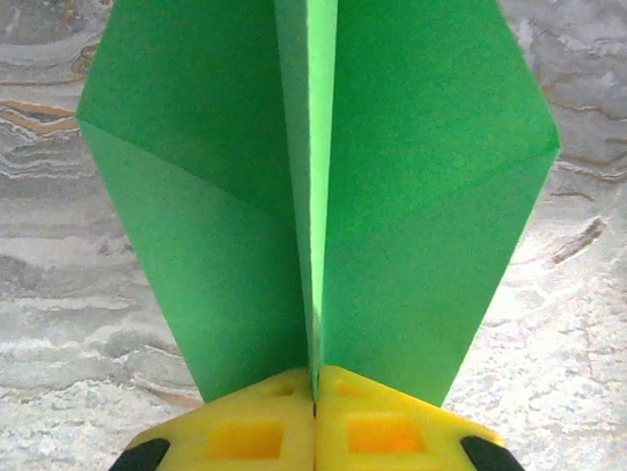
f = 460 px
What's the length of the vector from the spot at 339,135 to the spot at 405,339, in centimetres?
approx. 4 centimetres
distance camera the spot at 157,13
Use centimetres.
approx. 7 centimetres
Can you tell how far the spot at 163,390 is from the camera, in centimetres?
approx. 12 centimetres
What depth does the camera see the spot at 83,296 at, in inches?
approx. 5 inches
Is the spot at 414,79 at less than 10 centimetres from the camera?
yes
